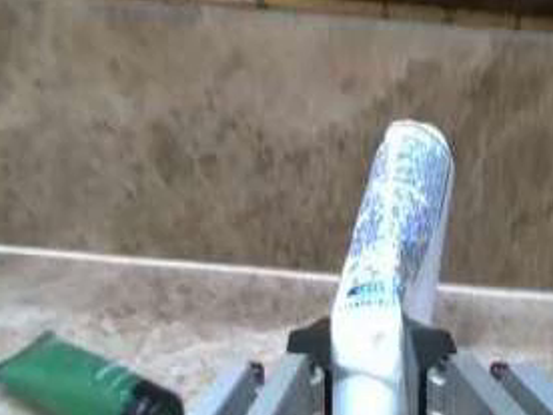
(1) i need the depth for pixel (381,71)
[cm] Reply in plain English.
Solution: Looking through the camera, pixel (381,71) is about 37.0 centimeters away.
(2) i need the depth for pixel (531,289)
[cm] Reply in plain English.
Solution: Looking through the camera, pixel (531,289) is about 39.0 centimeters away.
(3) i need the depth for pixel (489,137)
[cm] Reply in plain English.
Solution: Looking through the camera, pixel (489,137) is about 37.1 centimeters away.
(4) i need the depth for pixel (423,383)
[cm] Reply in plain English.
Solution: Looking through the camera, pixel (423,383) is about 18.3 centimeters away.
